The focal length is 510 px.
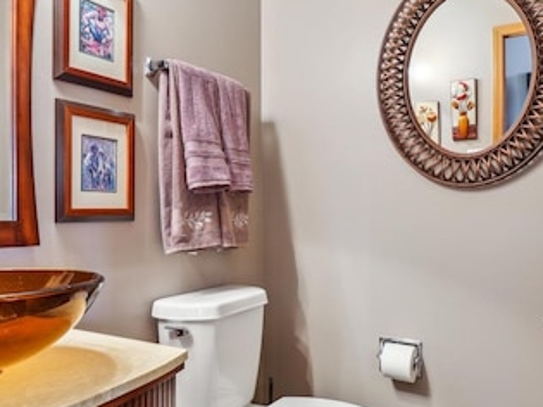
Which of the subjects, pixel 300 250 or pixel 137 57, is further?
pixel 300 250

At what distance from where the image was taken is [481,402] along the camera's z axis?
178 centimetres

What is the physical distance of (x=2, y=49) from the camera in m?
1.20

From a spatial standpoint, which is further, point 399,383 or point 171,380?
point 399,383

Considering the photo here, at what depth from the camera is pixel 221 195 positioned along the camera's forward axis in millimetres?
1784

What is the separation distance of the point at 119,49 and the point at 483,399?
1.65 metres

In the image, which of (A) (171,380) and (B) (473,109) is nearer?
(A) (171,380)

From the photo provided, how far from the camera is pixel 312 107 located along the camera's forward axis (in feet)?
6.99

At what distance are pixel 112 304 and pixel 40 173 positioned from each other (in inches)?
17.3

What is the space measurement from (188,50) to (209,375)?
111cm

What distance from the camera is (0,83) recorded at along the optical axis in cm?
120

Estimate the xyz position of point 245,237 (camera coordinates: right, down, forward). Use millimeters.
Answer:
(-101, 127, 1912)

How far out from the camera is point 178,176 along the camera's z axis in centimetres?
163

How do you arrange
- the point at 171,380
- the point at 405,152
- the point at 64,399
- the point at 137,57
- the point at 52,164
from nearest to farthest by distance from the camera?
1. the point at 64,399
2. the point at 171,380
3. the point at 52,164
4. the point at 137,57
5. the point at 405,152

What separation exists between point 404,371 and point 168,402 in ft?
3.75

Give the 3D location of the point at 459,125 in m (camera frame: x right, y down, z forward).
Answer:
(0.65, -0.27, 1.82)

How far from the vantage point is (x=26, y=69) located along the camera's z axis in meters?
1.24

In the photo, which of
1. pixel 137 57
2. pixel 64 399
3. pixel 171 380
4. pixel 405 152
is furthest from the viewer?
pixel 405 152

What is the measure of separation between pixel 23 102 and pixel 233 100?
79 cm

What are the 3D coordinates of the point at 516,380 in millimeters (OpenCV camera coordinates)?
(804, 586, 1724)

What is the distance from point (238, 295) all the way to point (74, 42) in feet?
3.03

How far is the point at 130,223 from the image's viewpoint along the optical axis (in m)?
1.58

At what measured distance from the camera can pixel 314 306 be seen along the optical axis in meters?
2.12
